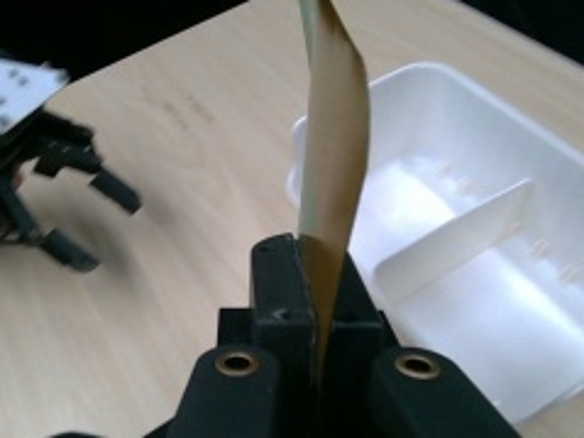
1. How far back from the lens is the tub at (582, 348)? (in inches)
roughly 13.9 in
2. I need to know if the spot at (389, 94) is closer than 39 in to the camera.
yes
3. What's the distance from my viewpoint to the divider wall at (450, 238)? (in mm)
roughly 362 mm
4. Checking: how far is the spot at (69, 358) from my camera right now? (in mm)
roughly 375 mm
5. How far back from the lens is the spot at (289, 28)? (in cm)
roughly 60.8 cm
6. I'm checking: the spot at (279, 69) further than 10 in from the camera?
yes
